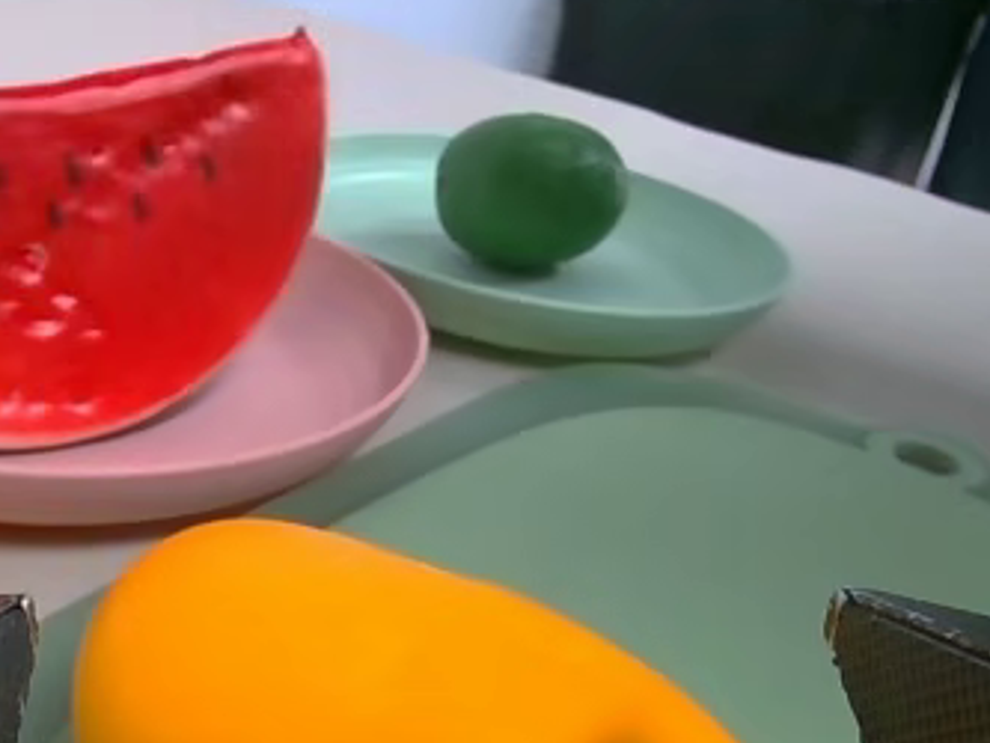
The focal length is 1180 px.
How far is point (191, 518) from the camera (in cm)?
26.0
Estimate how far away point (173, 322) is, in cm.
27.7
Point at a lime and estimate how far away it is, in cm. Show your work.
Location: (527, 194)
Edge pixels: (435, 194), (625, 194)
Size in pixels = 625 - 435 = 190 px
Actual size ≈ 6.4 cm
Distance = focal length * actual size / size in pixels = 1180 * 6.4 / 190 = 39.7 cm
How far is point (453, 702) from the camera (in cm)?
12.9
